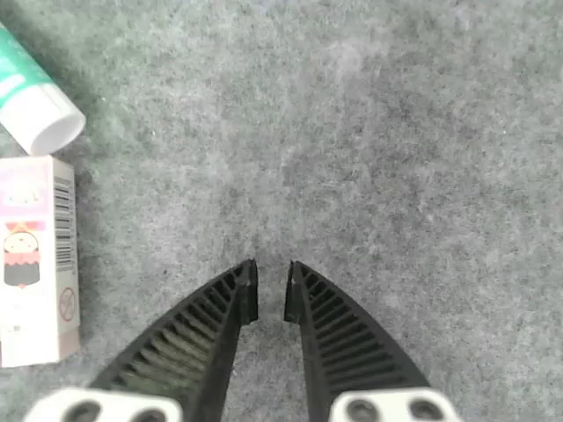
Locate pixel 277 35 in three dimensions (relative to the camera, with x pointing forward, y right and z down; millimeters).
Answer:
(165, -5, -73)

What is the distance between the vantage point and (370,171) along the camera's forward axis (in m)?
0.165

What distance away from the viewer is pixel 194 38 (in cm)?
16.0

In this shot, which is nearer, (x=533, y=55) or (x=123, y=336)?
(x=123, y=336)

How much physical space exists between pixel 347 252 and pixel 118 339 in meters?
0.092

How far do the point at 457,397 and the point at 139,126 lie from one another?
16.7 cm

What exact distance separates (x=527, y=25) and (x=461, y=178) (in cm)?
8.0

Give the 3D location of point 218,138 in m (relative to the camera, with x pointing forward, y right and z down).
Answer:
(0.158, -0.028, -0.029)

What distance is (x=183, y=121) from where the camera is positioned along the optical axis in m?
0.156

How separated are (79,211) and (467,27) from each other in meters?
0.180

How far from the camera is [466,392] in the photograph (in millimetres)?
162

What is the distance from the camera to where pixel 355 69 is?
16.9 centimetres

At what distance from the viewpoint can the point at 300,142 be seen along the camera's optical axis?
0.163 m

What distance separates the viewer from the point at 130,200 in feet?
0.495

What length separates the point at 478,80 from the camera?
0.576 ft

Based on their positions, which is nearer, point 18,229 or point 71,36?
point 18,229

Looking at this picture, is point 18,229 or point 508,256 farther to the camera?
point 508,256

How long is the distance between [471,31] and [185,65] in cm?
12.6

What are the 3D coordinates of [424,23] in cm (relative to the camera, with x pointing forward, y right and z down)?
(17.5, 5.9, -8.3)

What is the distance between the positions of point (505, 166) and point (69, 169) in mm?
176

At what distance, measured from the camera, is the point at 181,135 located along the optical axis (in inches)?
6.13
